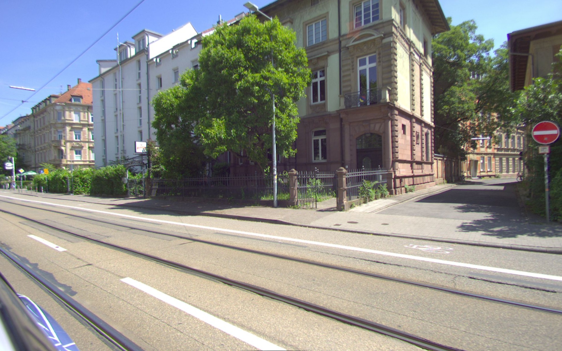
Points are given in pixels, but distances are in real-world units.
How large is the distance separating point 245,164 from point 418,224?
1403 cm

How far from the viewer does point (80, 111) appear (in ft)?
186

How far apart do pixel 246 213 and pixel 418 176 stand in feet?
43.9

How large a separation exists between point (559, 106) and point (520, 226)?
525cm

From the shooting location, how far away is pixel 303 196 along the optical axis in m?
13.4

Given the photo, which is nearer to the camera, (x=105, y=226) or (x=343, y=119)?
(x=105, y=226)

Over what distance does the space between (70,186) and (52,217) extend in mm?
25772

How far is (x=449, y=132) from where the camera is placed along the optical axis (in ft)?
115

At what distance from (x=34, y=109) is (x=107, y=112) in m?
39.3

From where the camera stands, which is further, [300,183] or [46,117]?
[46,117]

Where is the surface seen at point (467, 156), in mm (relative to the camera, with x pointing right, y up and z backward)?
(22173, 2043, -34016)

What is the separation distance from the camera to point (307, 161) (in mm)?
19703

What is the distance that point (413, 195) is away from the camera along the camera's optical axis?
15.4 meters

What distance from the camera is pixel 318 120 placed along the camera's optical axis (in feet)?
62.7

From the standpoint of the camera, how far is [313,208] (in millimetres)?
11874

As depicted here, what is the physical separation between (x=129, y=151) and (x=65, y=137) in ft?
97.9

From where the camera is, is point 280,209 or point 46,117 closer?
point 280,209

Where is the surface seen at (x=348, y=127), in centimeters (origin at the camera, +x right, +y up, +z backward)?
(429, 273, -1757)

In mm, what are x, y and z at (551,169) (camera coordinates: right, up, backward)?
(9006, 158, -9586)

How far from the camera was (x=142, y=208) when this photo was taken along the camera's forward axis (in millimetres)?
16185

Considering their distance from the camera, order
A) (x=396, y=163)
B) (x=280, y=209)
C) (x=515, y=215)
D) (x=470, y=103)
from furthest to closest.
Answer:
(x=470, y=103), (x=396, y=163), (x=280, y=209), (x=515, y=215)

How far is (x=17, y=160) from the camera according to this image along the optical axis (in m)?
64.5

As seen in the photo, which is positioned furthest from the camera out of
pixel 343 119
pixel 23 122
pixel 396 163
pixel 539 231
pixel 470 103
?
pixel 23 122
